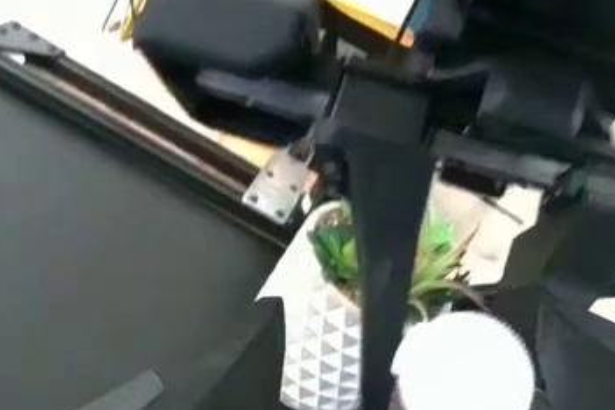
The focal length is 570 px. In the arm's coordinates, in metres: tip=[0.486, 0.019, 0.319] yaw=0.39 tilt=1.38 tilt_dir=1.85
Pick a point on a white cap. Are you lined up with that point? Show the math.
White cap: pixel (465, 360)
Going straight down, the gripper lands at: (405, 332)
Gap right in the image ≈ 0.011 m
Gap up in the image ≈ -0.004 m
Image right, in the arm's axes = (cos(yaw), sin(yaw)) = (cos(0.39), sin(0.39)) = (0.925, 0.380)
Image up, in the arm's axes = (-sin(yaw), cos(yaw)) = (-0.380, 0.925)
Move = gap right × image right + gap up × image up = 0.011 × (0.925, 0.380) + (-0.004) × (-0.380, 0.925) = (0.012, 0.000) m
New position = tip + move = (0.486, 0.019) + (0.012, 0.000) = (0.498, 0.019) m
Length of the move = √(0.012² + 0.000²) = 0.012 m
Lined up (within 0.02 m)? 0.012 < 0.02, so yes
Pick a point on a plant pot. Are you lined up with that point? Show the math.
Plant pot: pixel (319, 389)
Going straight down, the gripper lands at: (405, 332)
Gap right in the image ≈ 0.094 m (measured parallel to the ground, though from here the point appears left of the landing spot)
Gap up in the image ≈ 0.209 m (measured parallel to the ground, though from here the point appears below the landing spot)
Image right, in the arm's axes = (cos(yaw), sin(yaw)) = (cos(0.39), sin(0.39)) = (0.925, 0.380)
Image up, in the arm's axes = (-sin(yaw), cos(yaw)) = (-0.380, 0.925)
Move = gap right × image right + gap up × image up = 0.094 × (0.925, 0.380) + 0.209 × (-0.380, 0.925) = (0.008, 0.229) m
New position = tip + move = (0.486, 0.019) + (0.008, 0.229) = (0.494, 0.248) m
Length of the move = √(0.008² + 0.229²) = 0.229 m
Lined up (within 0.02 m)? 0.229 ≥ 0.02, so no
